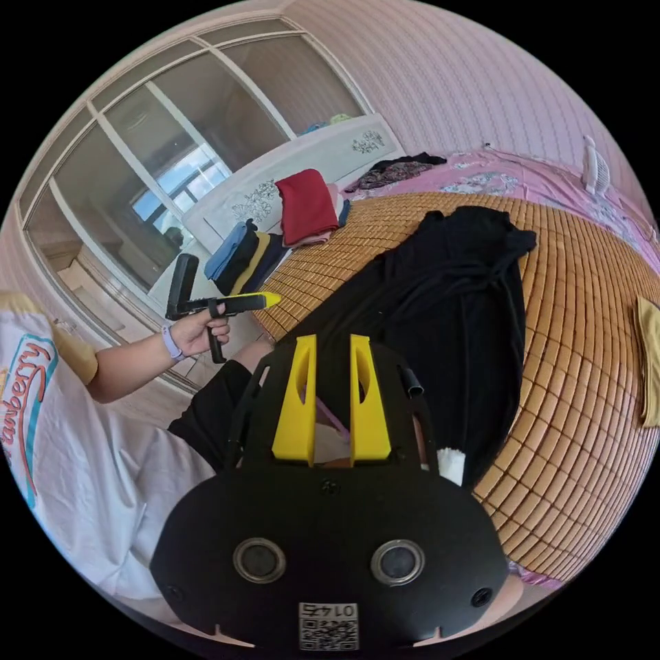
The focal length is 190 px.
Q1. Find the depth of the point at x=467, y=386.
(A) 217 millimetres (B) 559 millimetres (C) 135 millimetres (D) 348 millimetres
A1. A

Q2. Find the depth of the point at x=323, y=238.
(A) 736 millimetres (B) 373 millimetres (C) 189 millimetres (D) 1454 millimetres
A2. A

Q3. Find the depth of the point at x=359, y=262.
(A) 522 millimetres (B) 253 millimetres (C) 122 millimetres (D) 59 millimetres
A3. A

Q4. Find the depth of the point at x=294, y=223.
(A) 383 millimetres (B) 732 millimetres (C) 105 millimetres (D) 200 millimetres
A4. B

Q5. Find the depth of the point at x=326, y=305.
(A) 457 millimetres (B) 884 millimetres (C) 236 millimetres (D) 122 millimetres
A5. A

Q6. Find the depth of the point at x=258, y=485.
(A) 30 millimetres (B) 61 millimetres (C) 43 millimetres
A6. C

